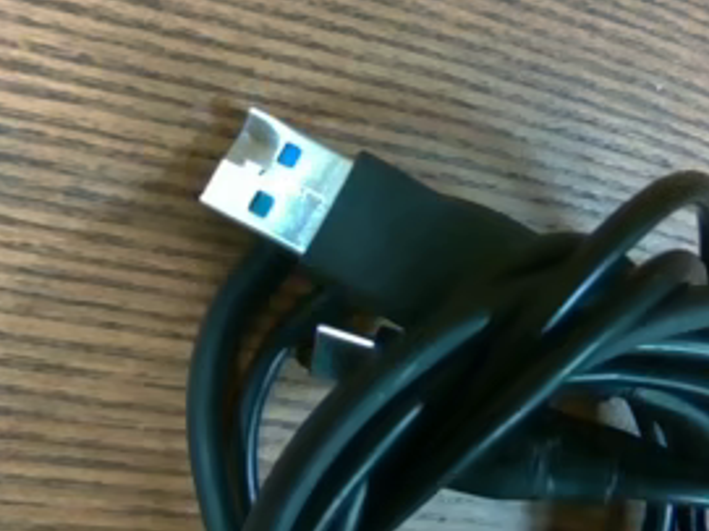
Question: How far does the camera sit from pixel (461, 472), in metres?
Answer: 0.085 metres

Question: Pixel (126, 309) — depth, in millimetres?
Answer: 94 millimetres

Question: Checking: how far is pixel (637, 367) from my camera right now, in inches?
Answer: 3.7 inches

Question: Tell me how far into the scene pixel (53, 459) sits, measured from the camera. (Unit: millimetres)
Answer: 93 millimetres

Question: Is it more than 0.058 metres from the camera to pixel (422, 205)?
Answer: yes

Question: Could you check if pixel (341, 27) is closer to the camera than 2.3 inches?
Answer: no

